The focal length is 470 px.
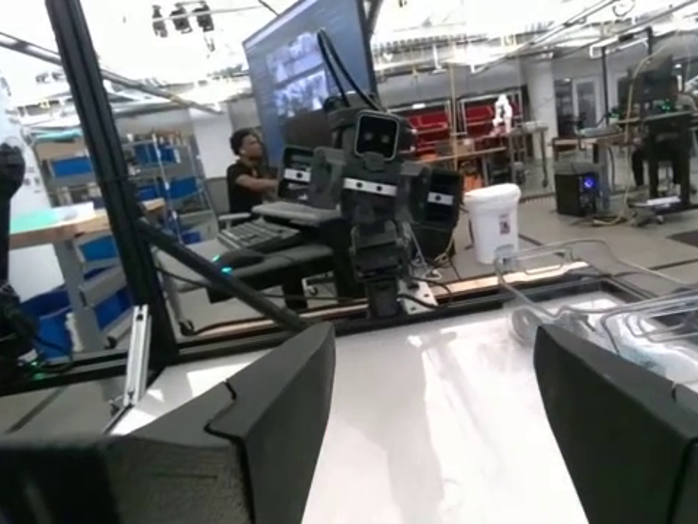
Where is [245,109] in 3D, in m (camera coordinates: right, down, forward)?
(-1.145, -1.697, 5.346)

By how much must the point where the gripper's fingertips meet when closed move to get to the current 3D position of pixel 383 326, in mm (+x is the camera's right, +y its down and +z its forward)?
(37, 87, 659)

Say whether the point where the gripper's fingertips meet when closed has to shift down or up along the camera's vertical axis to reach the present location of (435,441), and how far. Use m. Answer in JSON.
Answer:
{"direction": "down", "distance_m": 0.160}

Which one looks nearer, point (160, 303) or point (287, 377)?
point (287, 377)

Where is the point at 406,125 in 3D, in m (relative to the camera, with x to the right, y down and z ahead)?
(0.062, -0.144, 0.491)

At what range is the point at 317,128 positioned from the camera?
126.0 centimetres

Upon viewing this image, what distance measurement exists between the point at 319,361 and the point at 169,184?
5436 millimetres

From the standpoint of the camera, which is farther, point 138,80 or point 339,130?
point 138,80

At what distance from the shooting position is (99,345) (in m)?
2.280

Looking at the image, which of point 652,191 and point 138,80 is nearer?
point 652,191

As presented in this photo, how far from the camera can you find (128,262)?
2.374ft

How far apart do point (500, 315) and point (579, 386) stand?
68.2 centimetres

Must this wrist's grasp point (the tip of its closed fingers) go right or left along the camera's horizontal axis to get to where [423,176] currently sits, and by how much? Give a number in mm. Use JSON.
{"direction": "right", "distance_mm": 55}

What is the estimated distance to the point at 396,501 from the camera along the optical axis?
0.393 meters

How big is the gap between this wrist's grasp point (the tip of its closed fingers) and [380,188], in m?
0.380

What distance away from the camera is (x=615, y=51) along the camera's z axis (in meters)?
5.092

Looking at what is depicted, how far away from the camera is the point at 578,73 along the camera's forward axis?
5.276 m

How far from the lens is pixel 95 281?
2336 millimetres

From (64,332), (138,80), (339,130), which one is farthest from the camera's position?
(138,80)

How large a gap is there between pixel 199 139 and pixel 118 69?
1.041m

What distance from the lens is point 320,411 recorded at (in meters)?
0.093

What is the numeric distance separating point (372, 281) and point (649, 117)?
474.0cm

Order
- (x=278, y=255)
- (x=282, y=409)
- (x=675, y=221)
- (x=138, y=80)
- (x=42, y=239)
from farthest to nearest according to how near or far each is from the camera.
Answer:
(x=138, y=80) > (x=675, y=221) > (x=42, y=239) > (x=278, y=255) > (x=282, y=409)

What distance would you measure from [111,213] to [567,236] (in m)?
4.286

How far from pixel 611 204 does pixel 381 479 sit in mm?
5096

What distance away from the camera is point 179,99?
17.024 ft

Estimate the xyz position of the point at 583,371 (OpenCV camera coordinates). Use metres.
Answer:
(0.042, 0.020, 0.079)
